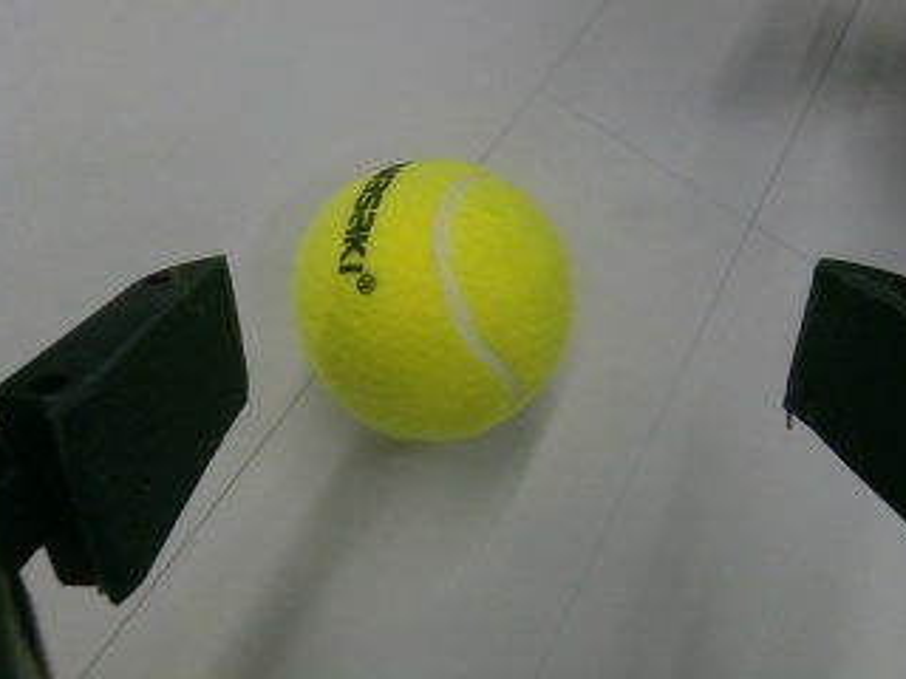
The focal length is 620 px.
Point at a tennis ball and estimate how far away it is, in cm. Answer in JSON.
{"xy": [434, 298], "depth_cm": 12.0}
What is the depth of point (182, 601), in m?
0.145
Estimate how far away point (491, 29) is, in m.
0.236
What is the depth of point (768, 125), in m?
0.248
